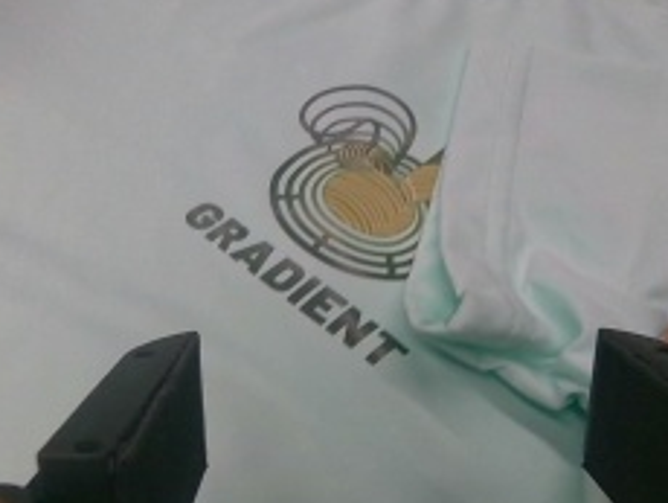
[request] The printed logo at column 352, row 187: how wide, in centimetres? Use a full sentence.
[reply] The printed logo at column 352, row 187 measures 4.0 cm across.
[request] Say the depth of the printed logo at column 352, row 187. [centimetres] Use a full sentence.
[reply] The distance between the lens and the printed logo at column 352, row 187 is 16.9 cm.
